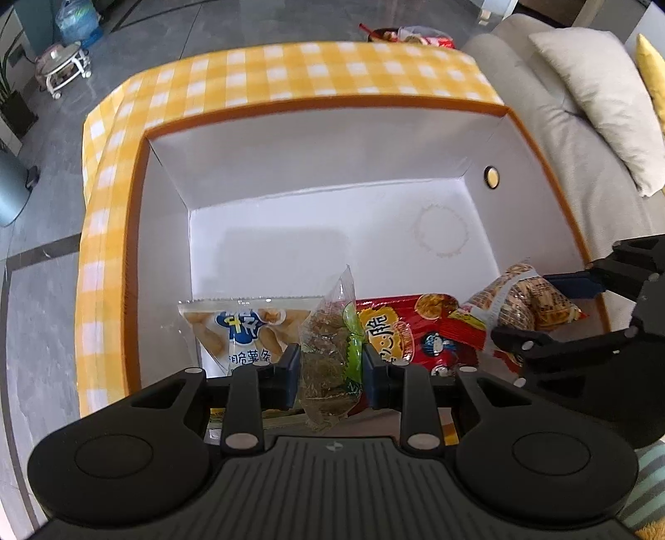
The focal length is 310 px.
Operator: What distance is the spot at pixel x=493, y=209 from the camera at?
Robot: 276 mm.
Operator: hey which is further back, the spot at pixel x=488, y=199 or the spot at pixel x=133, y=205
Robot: The spot at pixel x=488, y=199.
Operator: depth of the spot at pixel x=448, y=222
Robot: 296 mm.
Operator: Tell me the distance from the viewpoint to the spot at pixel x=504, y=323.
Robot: 178 mm.
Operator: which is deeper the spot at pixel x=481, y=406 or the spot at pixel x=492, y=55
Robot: The spot at pixel x=492, y=55.
